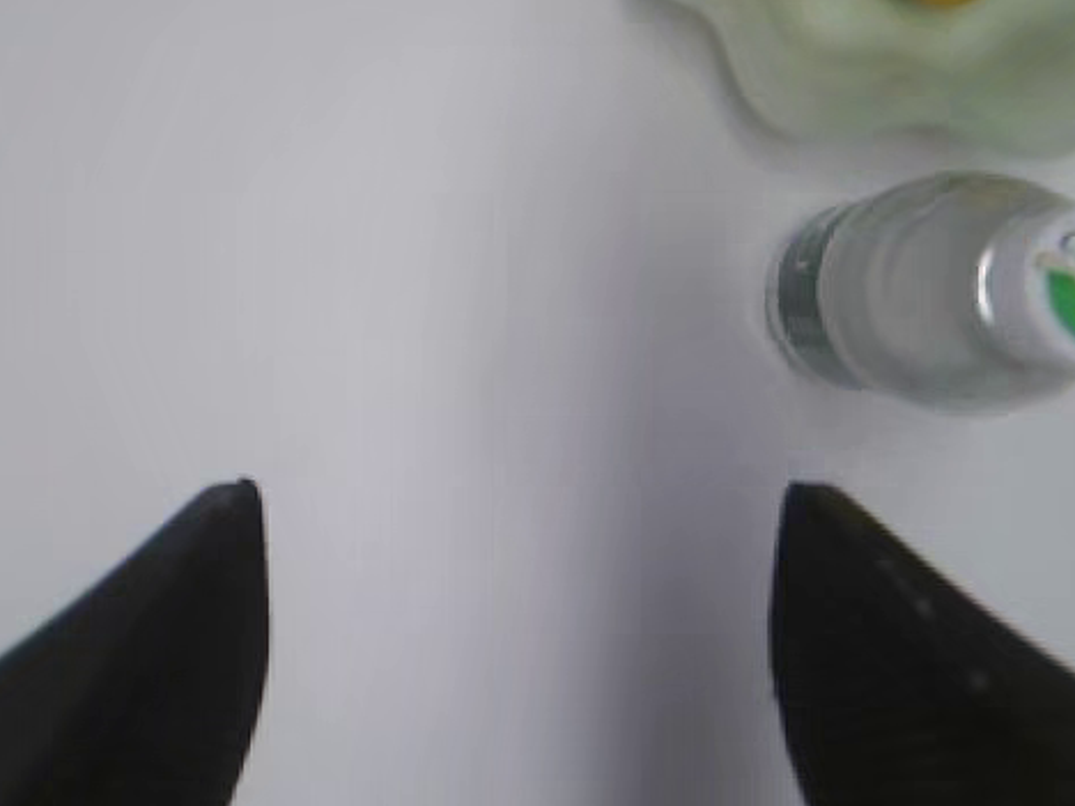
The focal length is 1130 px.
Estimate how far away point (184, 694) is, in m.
0.093
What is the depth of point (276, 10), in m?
0.381
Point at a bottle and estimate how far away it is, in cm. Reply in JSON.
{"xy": [954, 290], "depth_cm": 22.3}
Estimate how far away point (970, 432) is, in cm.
36.1
